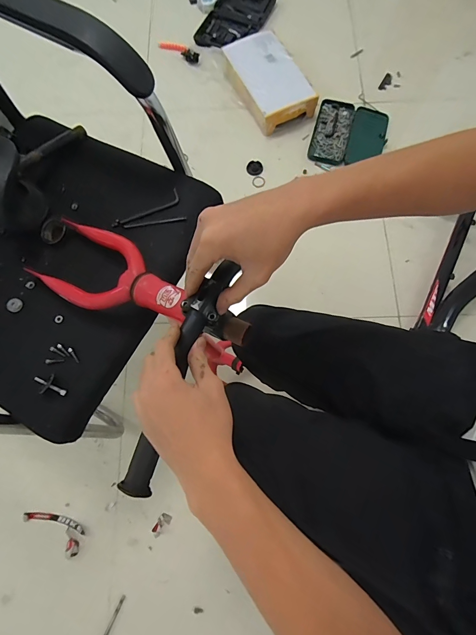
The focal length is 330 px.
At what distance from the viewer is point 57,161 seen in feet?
1.86

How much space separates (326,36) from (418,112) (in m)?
0.45

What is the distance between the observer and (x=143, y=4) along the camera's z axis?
1274mm

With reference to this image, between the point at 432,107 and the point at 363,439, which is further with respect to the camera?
the point at 432,107

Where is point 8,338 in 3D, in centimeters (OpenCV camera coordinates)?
(-34.9, 3.2, 50.2)

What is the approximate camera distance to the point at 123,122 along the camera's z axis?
1.08m

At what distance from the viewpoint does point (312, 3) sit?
1.26 m

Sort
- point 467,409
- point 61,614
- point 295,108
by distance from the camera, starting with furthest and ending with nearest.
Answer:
point 295,108, point 61,614, point 467,409

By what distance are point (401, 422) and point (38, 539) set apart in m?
0.91

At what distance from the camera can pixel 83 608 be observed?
78.5cm

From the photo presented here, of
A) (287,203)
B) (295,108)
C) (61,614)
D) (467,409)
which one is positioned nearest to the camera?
(287,203)

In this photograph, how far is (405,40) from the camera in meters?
1.19

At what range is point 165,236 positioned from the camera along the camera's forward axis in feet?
1.80

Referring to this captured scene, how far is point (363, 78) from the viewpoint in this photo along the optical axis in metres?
1.23

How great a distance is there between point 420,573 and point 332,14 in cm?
168.7

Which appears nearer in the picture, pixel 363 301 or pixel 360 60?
pixel 363 301

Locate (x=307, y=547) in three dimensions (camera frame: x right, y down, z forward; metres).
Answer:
(0.055, 0.180, 0.259)

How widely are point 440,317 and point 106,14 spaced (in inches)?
65.53

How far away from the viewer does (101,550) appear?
2.648ft

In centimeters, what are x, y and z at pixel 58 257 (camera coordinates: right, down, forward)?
(-29.5, -9.9, 54.2)

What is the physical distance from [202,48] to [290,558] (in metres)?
1.50

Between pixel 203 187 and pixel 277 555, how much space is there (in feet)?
1.75

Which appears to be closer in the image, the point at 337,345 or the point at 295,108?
the point at 337,345
